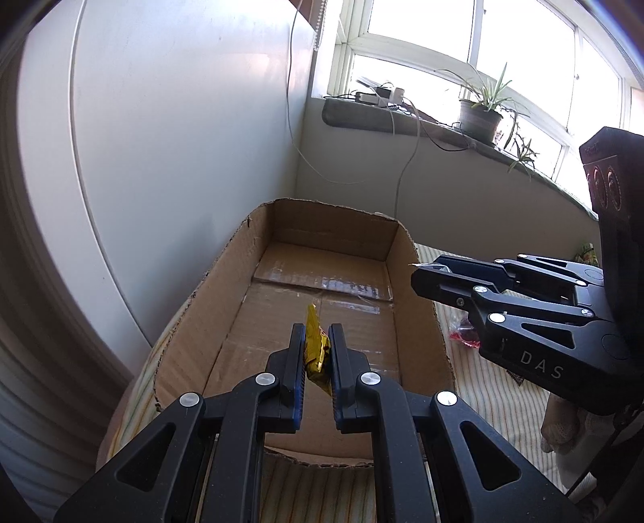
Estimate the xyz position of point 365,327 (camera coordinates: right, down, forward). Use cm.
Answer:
(4.6, 5.7, 23.0)

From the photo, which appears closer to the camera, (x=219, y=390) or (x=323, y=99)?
(x=219, y=390)

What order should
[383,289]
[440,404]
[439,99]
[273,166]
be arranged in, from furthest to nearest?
[439,99] → [273,166] → [383,289] → [440,404]

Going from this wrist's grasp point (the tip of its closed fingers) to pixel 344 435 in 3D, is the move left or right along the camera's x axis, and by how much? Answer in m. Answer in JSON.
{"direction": "right", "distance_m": 0.020}

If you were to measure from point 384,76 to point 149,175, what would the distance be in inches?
55.37

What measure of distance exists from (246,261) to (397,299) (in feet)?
0.530

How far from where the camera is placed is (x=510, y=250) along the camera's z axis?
26.40 inches

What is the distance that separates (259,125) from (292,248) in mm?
215

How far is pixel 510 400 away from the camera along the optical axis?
0.553 ft

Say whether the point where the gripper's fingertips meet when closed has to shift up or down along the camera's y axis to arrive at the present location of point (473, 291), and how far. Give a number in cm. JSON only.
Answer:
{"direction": "up", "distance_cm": 2.3}

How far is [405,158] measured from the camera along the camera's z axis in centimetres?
59.8

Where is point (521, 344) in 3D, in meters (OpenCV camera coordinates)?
(0.074, 0.028, 0.063)

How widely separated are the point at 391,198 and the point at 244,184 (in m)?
0.461

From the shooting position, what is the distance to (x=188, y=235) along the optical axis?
242 mm

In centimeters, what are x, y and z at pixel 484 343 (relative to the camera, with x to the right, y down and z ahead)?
(6.6, 3.0, 7.9)

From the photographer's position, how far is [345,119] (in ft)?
1.875

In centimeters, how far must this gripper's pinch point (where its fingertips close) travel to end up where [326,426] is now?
8.2

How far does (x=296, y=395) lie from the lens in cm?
7.3

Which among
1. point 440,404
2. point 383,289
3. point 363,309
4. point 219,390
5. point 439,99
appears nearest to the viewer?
point 440,404

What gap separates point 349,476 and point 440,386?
89mm

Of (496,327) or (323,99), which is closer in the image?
(496,327)

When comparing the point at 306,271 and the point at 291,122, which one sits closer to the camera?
the point at 306,271

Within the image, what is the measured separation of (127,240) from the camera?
149 mm

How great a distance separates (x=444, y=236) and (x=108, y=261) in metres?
0.798

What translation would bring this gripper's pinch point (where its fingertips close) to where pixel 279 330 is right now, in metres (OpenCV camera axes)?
(-0.033, 0.021, 0.084)

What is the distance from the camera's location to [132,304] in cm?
16.6

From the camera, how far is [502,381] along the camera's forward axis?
19.2 cm
